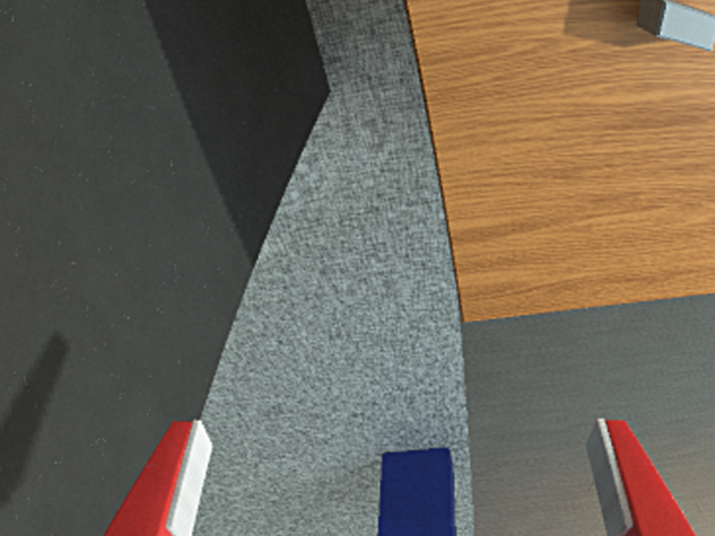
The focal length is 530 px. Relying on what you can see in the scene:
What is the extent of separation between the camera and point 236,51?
1.818ft

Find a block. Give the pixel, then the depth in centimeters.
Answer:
(676, 22), 20.7 centimeters

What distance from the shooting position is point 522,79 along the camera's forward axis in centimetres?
26.7

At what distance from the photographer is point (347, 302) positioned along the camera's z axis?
1.32m

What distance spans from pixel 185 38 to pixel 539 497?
20.43 inches

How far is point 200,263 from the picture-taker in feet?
1.40

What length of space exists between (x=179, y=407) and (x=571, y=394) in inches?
14.45

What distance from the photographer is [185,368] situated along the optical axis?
1.228 feet

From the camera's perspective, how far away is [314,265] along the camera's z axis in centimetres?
125.8

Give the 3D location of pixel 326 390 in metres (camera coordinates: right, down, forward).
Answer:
(-0.095, 0.361, 1.532)

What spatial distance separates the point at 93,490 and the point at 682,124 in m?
0.40

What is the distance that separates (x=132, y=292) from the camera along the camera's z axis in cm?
32.7

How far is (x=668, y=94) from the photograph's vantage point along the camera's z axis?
0.26 meters

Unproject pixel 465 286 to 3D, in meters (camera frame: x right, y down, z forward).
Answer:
(0.074, 0.012, 0.356)
